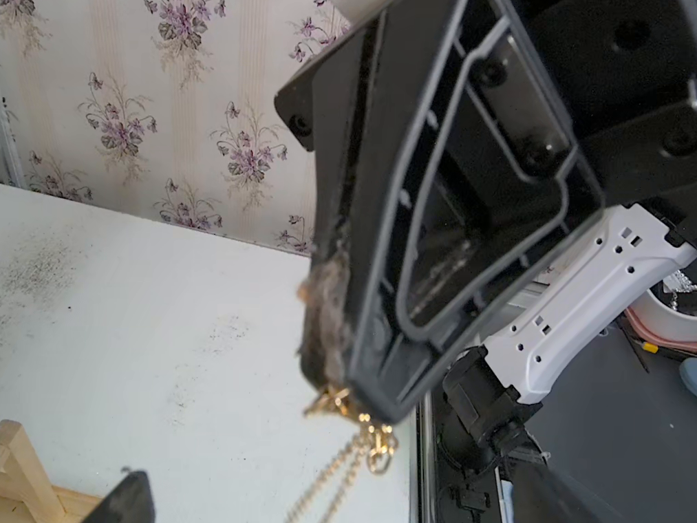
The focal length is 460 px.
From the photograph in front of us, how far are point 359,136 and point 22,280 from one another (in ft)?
2.226

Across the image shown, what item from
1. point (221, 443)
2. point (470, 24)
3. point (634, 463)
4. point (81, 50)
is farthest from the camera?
point (81, 50)

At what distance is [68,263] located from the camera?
0.653 meters

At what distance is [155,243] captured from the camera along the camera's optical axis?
71.5 centimetres

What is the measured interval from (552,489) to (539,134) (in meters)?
0.071

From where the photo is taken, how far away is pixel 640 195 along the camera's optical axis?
117mm

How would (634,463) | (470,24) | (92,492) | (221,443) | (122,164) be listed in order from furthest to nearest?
1. (122,164)
2. (634,463)
3. (221,443)
4. (92,492)
5. (470,24)

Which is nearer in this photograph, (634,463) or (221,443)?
(221,443)

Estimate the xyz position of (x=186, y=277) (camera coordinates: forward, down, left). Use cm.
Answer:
(67.7, 2.0, 23.8)

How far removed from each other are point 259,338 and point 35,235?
373 millimetres

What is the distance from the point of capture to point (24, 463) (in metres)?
0.361

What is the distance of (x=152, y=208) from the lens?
816 millimetres

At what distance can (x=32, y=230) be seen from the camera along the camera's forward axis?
0.683 metres

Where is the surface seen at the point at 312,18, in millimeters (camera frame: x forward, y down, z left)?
(596, -304, 49)

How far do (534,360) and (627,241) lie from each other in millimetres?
134

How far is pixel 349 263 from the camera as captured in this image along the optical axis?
9.3cm

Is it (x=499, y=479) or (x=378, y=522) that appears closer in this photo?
(x=378, y=522)

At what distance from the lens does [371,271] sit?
0.299ft

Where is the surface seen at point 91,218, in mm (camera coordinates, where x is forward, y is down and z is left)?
(721, -66, 406)

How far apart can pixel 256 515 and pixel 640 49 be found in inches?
19.72

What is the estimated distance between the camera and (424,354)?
0.101 meters

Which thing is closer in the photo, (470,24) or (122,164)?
(470,24)

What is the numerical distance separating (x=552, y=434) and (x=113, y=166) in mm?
766
